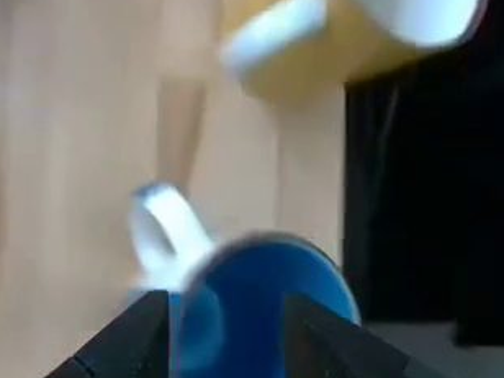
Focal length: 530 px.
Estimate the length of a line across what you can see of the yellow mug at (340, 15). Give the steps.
Actual size ~ 14.0 cm
Edge pixels: (223, 15), (481, 15)
Apparent size = 481 - 223 = 258 px
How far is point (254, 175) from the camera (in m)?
0.325
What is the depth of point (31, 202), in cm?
27.2
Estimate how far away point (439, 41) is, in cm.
23.1
